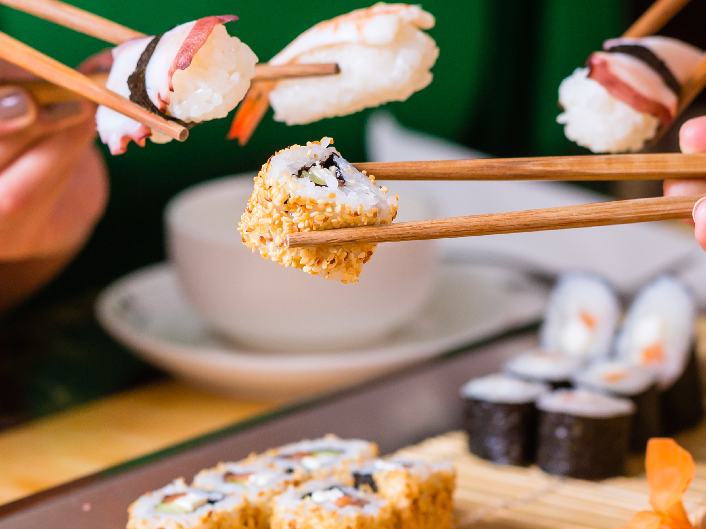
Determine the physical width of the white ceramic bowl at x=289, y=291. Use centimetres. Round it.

10 cm

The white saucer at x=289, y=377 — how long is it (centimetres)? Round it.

18 cm

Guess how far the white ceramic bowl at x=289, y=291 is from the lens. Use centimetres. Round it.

87 cm

